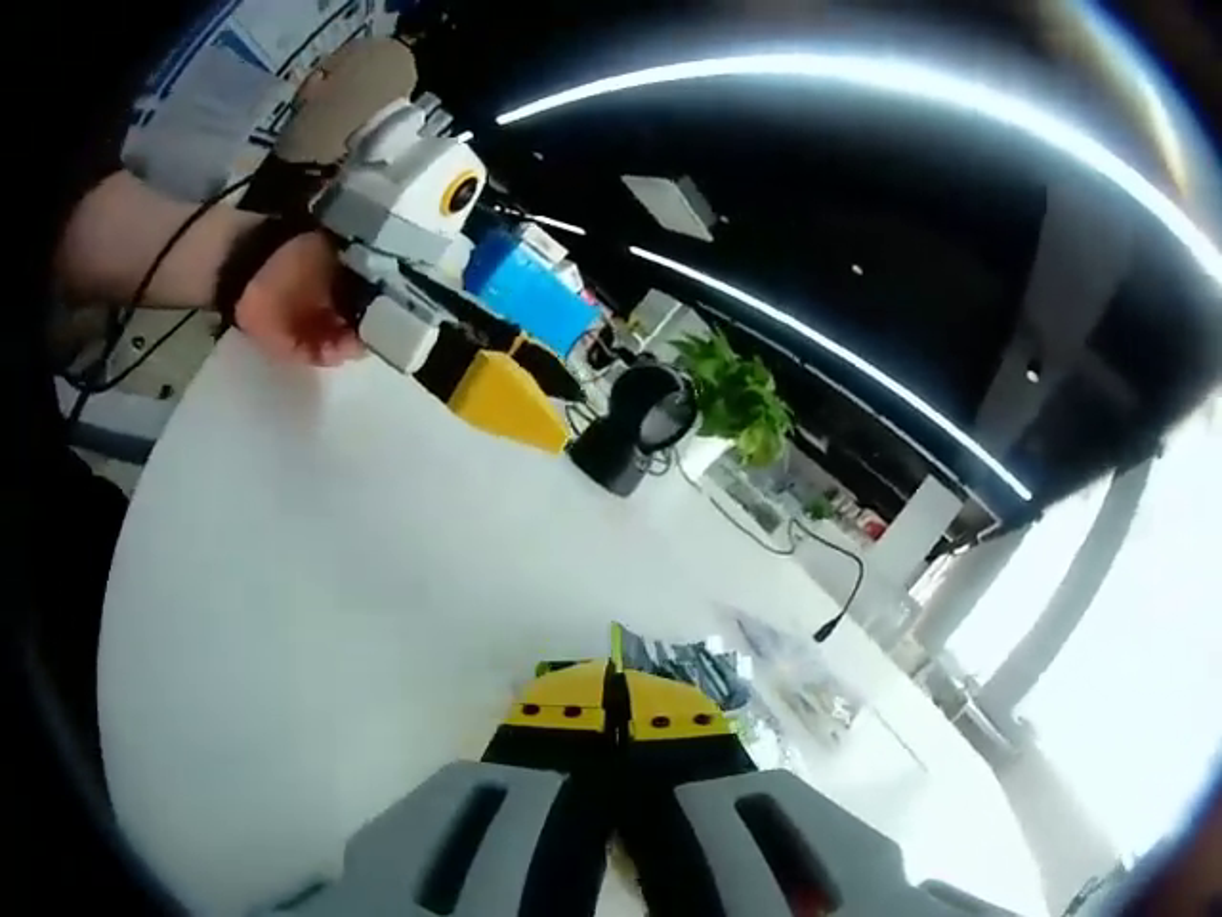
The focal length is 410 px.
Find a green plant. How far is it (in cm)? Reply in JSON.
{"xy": [739, 405], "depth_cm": 83.2}
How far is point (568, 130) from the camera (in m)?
3.288
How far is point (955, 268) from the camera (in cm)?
170.1
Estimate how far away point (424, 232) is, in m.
0.155
